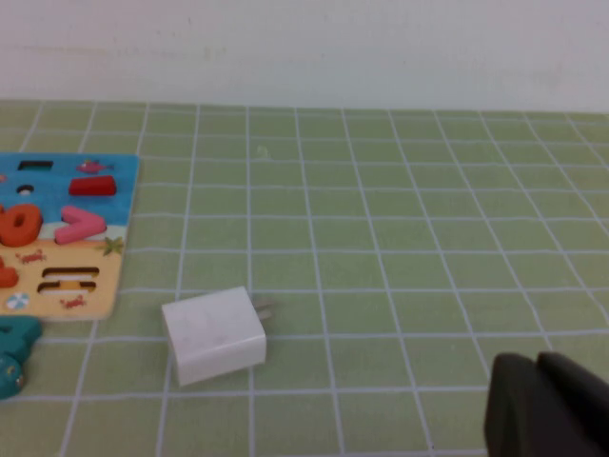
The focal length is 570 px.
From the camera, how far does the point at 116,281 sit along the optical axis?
0.396m

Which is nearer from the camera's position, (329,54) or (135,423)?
(135,423)

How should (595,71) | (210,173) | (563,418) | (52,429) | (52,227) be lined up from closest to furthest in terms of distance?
1. (563,418)
2. (52,429)
3. (52,227)
4. (210,173)
5. (595,71)

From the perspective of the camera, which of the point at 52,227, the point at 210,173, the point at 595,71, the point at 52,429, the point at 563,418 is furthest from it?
the point at 595,71

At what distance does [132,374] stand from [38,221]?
0.480ft

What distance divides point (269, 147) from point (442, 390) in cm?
28.9

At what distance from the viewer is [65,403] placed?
13.07 inches

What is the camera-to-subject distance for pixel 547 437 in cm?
8.1

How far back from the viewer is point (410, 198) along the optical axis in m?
0.514

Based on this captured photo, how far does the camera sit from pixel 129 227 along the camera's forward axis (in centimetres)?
44.8

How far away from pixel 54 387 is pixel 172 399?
69mm

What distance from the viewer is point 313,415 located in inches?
13.47

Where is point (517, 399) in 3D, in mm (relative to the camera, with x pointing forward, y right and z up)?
(93, 35, -26)

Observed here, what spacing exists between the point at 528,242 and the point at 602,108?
289 millimetres

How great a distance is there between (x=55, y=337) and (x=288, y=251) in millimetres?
174

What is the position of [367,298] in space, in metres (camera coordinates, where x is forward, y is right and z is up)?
(0.418, 0.051, -0.046)

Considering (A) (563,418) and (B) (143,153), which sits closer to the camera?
(A) (563,418)

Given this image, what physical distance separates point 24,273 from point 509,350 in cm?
33.2

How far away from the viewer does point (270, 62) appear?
1.916 ft

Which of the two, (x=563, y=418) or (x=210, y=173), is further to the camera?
(x=210, y=173)

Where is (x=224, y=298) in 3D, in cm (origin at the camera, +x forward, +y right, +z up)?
(36.4, -4.6, -4.0)

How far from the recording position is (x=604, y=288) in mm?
451

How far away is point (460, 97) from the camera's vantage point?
636 millimetres
